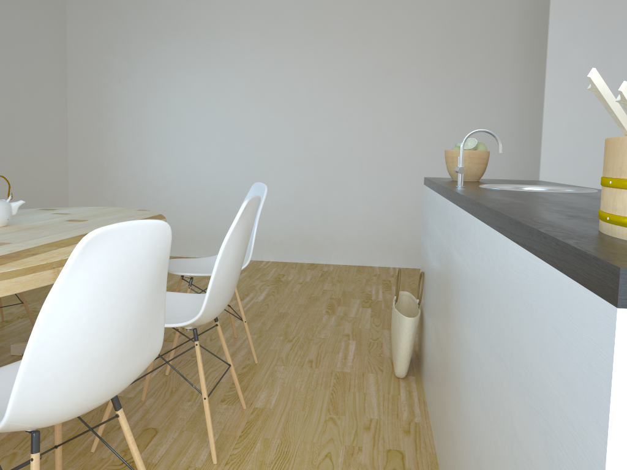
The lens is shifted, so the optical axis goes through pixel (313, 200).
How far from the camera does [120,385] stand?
1.30 meters

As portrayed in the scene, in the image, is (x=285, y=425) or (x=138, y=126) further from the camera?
(x=138, y=126)

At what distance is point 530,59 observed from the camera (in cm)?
489

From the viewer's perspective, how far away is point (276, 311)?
364 cm

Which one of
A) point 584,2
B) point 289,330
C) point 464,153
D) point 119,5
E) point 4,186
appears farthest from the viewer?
point 119,5

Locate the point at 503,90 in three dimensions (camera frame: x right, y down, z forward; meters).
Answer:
(1.73, -1.01, 4.94)

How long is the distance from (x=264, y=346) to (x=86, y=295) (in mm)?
1977

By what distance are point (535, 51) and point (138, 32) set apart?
12.3ft

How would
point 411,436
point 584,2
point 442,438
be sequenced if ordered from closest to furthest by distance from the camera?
point 442,438, point 411,436, point 584,2

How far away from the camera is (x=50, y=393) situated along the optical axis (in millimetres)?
1113

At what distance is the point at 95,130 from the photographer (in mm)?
5454

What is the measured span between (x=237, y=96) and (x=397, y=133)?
1576 mm

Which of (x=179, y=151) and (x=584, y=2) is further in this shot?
(x=179, y=151)

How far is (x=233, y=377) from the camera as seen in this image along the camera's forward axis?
219 cm

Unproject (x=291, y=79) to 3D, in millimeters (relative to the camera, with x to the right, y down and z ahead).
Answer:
(-207, -1154, 5170)

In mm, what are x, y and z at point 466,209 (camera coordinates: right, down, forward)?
(412, 24, 1463)

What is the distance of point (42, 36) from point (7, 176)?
4.55 ft

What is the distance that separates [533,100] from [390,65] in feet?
4.36

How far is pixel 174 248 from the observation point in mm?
5449

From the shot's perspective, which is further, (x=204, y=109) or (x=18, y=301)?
(x=204, y=109)

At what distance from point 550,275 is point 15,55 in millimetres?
5068

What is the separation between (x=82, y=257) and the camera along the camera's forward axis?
1.07 metres

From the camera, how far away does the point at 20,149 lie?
15.7 ft
